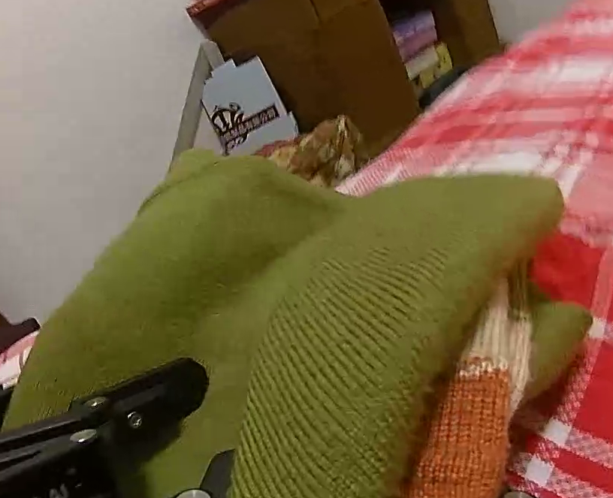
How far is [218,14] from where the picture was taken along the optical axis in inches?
60.44

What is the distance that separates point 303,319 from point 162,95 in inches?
67.54

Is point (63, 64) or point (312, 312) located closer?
point (312, 312)

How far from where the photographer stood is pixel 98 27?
1386 millimetres

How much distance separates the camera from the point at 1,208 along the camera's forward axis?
1295 millimetres

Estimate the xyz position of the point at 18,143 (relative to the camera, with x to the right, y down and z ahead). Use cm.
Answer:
(-96.4, -36.9, 129.5)

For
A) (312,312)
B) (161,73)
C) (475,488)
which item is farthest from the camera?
(161,73)

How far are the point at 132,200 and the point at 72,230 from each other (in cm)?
25.1

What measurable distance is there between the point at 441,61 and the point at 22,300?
1.850m

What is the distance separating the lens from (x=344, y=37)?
4.498 ft

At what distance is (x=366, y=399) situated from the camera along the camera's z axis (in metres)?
0.077

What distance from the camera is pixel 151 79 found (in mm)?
1568

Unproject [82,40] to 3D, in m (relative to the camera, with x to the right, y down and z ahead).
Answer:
(-0.794, -0.738, 1.362)

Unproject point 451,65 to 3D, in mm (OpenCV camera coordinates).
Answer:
(613, -816, 1840)

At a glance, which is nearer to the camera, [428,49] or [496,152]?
[496,152]

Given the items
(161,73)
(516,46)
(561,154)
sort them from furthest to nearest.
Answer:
(161,73), (516,46), (561,154)

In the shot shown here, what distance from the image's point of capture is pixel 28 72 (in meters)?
1.262

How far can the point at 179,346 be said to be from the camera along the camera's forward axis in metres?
0.162

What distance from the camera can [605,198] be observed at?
0.163 metres

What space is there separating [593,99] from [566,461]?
0.217m

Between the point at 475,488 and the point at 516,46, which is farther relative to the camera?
the point at 516,46

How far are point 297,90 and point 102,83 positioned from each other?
0.697 metres

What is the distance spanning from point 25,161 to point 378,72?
1225 mm
